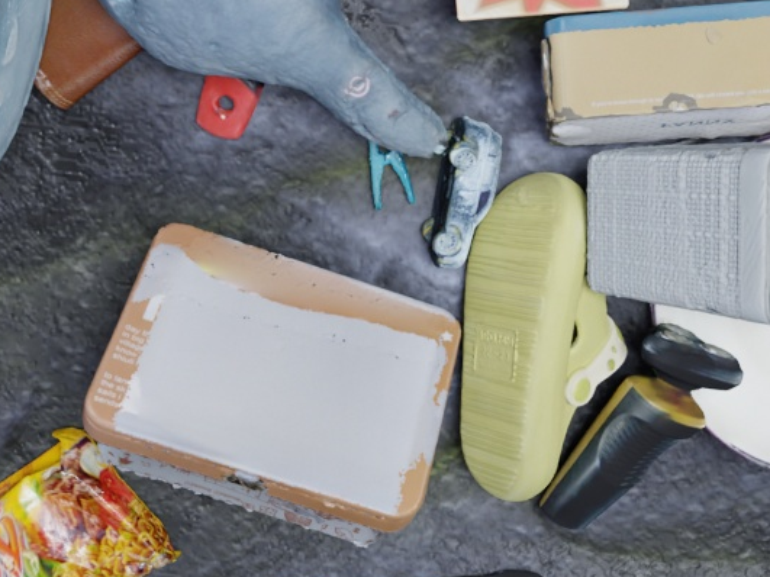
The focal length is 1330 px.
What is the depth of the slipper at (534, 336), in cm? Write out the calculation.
Edge pixels: (540, 172), (532, 499)
Actual size across the view ≈ 19.1 cm
Apparent size = √((540 − 532)² + (499 − 172)²) = 327 px
Depth = focal length × actual size ÷ apparent size = 1330 × 19.1 ÷ 327 = 77.7 cm
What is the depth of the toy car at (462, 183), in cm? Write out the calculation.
Edge pixels: (484, 122), (444, 268)
Actual size across the view ≈ 8.9 cm
Apparent size = √((484 − 444)² + (268 − 122)²) = 151 px
Depth = focal length × actual size ÷ apparent size = 1330 × 8.9 ÷ 151 = 78.4 cm
